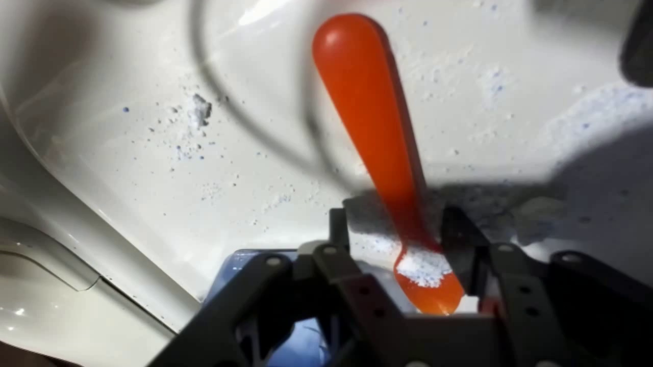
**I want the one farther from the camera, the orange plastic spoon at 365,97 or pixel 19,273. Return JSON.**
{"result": "pixel 19,273"}

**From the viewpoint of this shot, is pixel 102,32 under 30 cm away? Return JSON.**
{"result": true}

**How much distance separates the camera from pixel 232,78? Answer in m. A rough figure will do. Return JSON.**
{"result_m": 0.14}

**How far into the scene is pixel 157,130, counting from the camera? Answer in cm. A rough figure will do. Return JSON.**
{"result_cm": 16}

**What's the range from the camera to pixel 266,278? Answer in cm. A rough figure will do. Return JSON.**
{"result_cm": 11}

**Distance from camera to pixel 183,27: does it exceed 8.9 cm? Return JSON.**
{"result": true}

